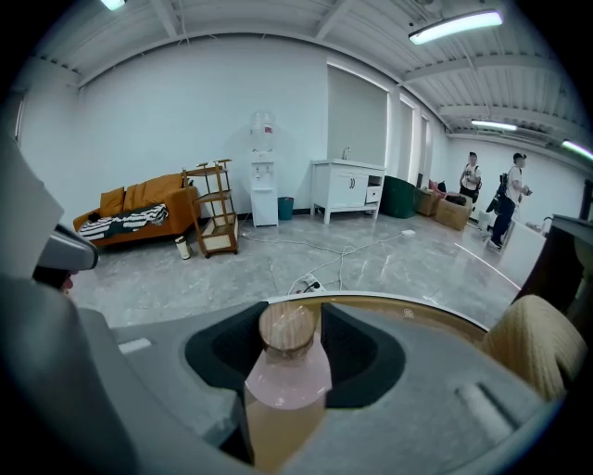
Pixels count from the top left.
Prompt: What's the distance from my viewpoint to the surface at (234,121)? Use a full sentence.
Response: The surface at (234,121) appears at a camera distance of 1.35 meters.

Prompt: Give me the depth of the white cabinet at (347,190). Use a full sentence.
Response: The distance between the camera and the white cabinet at (347,190) comes out to 1.64 meters.

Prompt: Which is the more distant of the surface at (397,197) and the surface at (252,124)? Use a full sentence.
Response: As for the surface at (397,197) and the surface at (252,124), the farther away is the surface at (397,197).

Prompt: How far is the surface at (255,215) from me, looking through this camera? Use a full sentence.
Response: Seen from the camera, the surface at (255,215) lies at a depth of 1.57 meters.

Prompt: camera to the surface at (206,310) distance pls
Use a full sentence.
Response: In camera coordinates, the surface at (206,310) has a depth of 0.60 meters.

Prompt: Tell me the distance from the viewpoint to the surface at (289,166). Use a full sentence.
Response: The camera is separated from the surface at (289,166) by 1.77 meters.

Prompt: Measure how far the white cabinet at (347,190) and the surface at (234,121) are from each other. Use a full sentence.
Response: A straight line from the white cabinet at (347,190) to the surface at (234,121) would be 1.64 meters long.

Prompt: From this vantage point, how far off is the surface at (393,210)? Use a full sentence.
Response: The surface at (393,210) has a depth from the camera of 2.07 meters.

